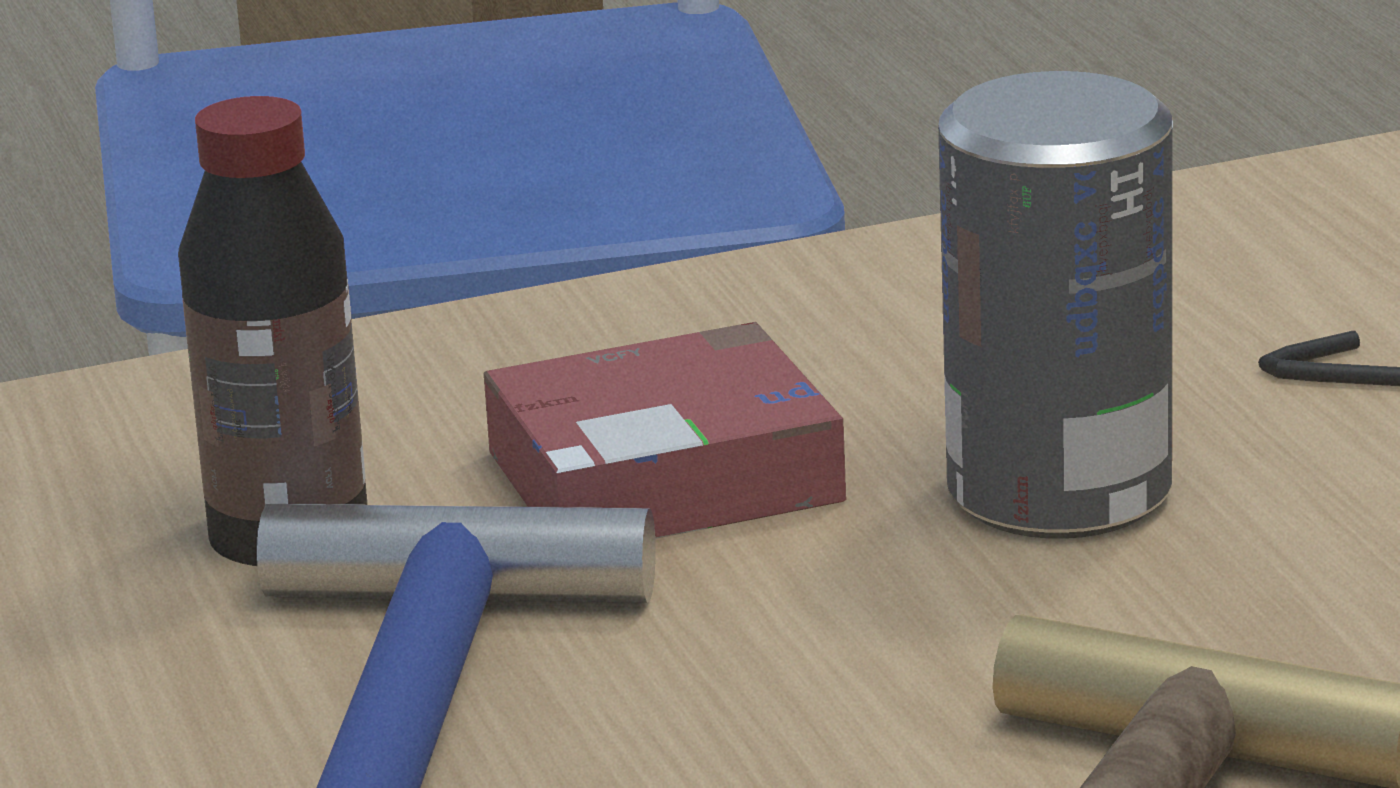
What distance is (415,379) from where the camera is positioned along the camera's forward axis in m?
1.329

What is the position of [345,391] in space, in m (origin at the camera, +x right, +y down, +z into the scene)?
(-0.102, -0.001, 1.206)

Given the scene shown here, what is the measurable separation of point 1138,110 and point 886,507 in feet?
0.469

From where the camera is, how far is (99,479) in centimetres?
127.4

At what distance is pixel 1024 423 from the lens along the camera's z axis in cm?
119.1

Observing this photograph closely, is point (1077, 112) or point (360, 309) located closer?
point (1077, 112)

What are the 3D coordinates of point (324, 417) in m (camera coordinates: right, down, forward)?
(-0.108, 0.007, 1.201)

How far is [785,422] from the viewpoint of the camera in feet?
4.008

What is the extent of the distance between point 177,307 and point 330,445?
1.255 m

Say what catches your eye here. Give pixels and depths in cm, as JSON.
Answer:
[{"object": "box", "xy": [669, 430], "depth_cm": 122.0}, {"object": "bottle", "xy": [266, 326], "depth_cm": 118.3}]

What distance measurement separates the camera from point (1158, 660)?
1.088m

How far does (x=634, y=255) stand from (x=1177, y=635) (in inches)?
52.87

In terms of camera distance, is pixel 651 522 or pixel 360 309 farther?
pixel 360 309

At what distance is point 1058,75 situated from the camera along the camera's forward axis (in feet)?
3.956

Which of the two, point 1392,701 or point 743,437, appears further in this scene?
point 743,437

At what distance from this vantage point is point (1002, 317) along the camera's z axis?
1.180 meters

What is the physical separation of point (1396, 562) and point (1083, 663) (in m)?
0.136

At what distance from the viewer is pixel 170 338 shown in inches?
96.71
